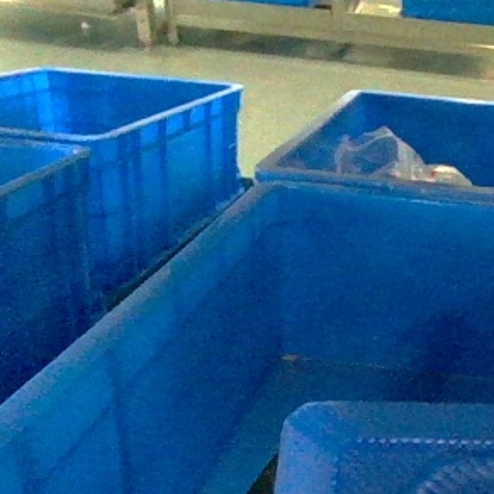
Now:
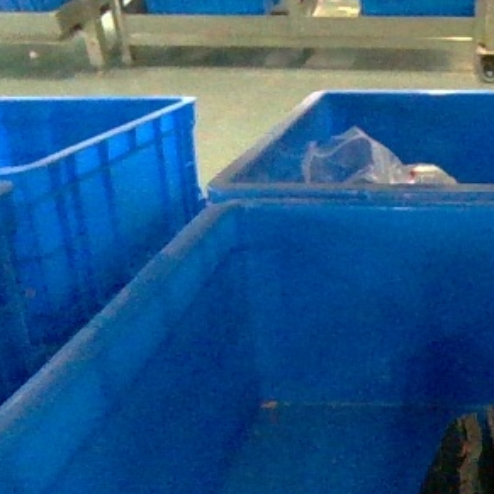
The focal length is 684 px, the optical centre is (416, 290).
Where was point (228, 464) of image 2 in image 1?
[252, 401]
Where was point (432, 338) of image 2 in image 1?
[433, 315]
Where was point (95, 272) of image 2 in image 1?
[146, 233]
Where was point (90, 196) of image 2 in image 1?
[148, 166]
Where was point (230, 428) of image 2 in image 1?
[256, 372]
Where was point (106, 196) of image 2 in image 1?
[160, 167]
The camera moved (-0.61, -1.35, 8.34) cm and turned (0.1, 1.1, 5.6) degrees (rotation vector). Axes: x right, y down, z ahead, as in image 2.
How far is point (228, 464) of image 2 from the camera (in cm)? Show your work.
Match in image 1: (252, 401)
Lens distortion: small
With the camera's turn undone = (252, 401) rotated by (-0.1, -1.1, -5.6) degrees = (250, 419)
Disparity in y = 419 - 464 = -45 px
Pixels from centre = 419 - 290 = 129 px
Depth = (focal length · move down - pixels from centre · move ahead) / disparity = (684 · (-1.35) - 129 · 8.34) / (-45) = (-923.4 - 1075.86) / (-45) = -1999.26 / (-45) = 44.4 cm
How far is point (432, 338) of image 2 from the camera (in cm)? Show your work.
Match in image 1: (433, 315)
Lens distortion: small
With the camera's turn undone = (433, 315) rotated by (-0.1, -1.1, -5.6) degrees = (422, 315)
Disparity in y = 315 - 338 = -23 px
Pixels from centre = 315 - 290 = 25 px
Depth = (focal length · move down - pixels from centre · move ahead) / disparity = (684 · (-1.35) - 25 · 8.34) / (-23) = (-923.4 - 208.5) / (-23) = -1131.9 / (-23) = 49.2 cm
